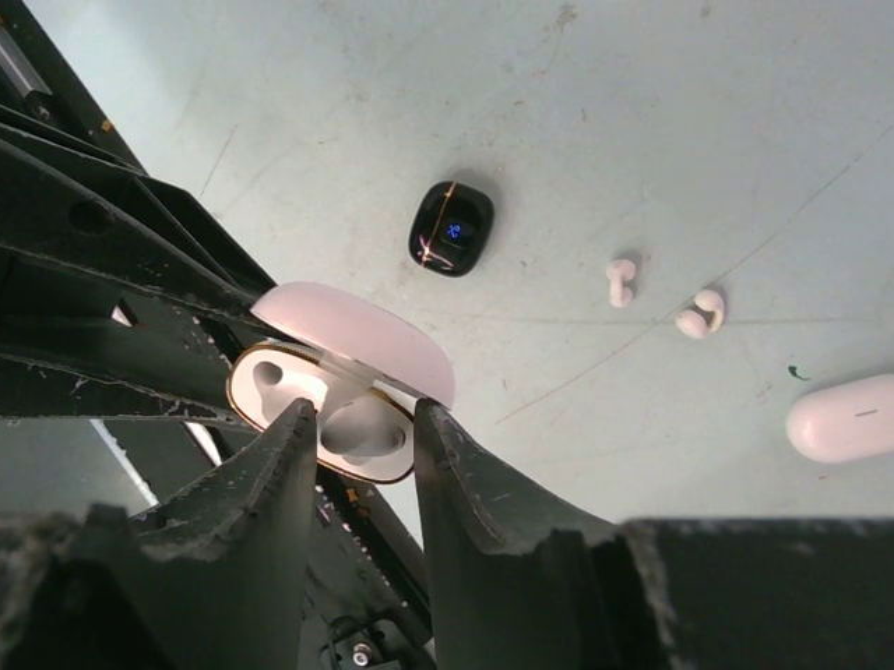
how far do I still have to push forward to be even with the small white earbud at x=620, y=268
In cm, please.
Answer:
16
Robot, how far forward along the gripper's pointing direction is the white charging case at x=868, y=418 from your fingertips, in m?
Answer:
0.08
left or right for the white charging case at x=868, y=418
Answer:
right
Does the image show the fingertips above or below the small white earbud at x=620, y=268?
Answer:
below
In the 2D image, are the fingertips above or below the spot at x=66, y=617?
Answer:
above
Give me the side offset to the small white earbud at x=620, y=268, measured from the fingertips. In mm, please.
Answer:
144 right
